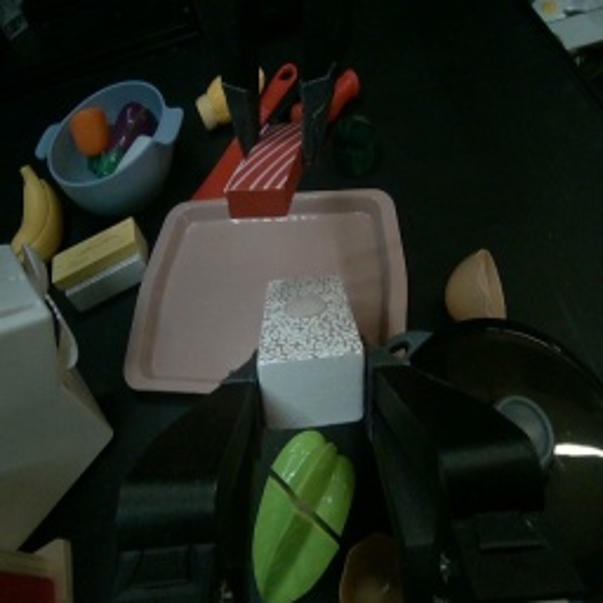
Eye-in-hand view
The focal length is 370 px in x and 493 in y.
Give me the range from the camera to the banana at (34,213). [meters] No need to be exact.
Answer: 0.37
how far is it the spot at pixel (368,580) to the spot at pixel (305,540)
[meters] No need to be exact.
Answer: 0.04
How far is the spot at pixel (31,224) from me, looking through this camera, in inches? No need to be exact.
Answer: 14
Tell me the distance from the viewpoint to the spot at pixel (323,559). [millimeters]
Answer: 200
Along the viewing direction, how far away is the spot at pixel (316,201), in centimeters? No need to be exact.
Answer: 34
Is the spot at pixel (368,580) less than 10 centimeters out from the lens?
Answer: nope
